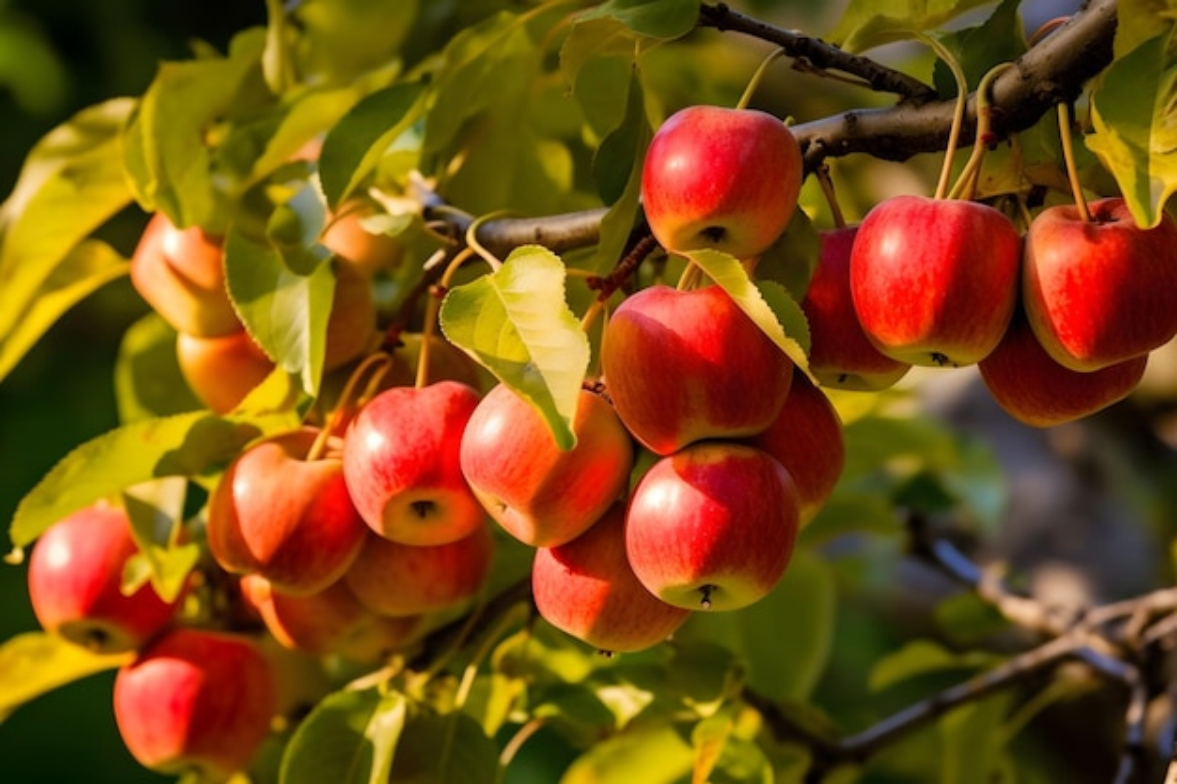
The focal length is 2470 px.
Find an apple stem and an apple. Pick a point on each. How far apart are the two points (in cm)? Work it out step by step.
Apple stem: pixel (1072, 162), depth ≈ 64.3 cm
Apple: pixel (690, 367), depth ≈ 63.9 cm
Offset in the image plane ≈ 11.3 cm
Depth offset = 64.3 − 63.9 = 0.4 cm
Straight-line distance = √(offset in the image plane² + depth offset²) = √(11.3² + 0.4²) = 11.3 cm
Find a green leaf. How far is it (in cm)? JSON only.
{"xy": [134, 461], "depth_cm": 78.6}
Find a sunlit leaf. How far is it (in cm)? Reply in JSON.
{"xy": [525, 333], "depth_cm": 64.0}
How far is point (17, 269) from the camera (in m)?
0.880
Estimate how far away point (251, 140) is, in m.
0.854
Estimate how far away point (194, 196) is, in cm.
82.4
